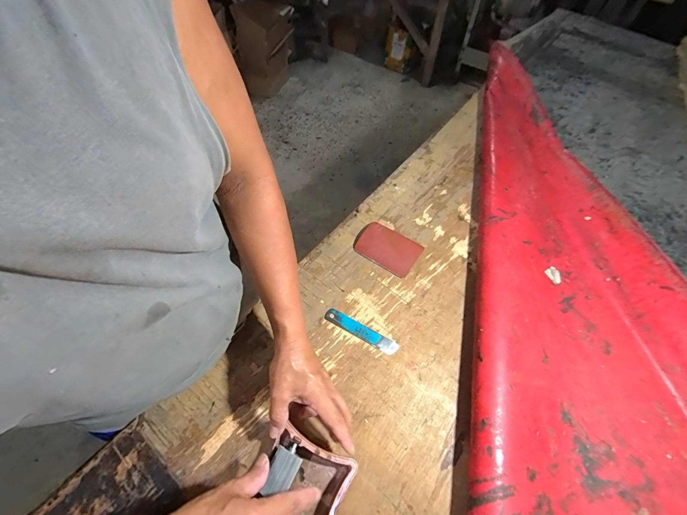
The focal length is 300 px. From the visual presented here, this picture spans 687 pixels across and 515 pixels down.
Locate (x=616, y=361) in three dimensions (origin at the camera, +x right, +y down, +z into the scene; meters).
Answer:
(0.444, 0.169, 0.482)

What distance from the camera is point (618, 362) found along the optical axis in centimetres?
48.1

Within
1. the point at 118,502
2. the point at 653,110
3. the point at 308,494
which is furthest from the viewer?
the point at 653,110

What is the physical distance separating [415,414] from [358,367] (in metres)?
0.105

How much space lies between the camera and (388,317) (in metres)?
0.516

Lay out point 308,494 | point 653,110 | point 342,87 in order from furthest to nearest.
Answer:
point 342,87 → point 653,110 → point 308,494

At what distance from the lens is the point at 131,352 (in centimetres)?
24.3

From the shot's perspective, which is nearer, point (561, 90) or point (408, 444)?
point (408, 444)

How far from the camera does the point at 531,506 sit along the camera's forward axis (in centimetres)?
35.2

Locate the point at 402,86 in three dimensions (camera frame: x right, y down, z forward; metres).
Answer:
(0.465, -1.359, 2.354)

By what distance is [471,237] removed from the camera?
61.6cm

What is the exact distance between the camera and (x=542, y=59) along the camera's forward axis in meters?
0.980

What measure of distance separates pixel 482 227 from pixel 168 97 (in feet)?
1.808

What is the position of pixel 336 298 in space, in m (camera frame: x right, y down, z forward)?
(-0.013, 0.073, 0.529)

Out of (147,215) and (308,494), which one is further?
(308,494)

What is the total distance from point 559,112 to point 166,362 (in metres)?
1.095

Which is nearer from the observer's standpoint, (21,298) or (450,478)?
(21,298)

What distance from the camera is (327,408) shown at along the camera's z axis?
37.2cm

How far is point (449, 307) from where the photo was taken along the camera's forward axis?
52.8 cm

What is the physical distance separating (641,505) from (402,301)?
39.8 centimetres

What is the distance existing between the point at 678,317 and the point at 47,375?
2.560 feet

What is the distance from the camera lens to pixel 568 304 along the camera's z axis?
1.735ft

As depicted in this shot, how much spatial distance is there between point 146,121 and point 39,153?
0.176 ft
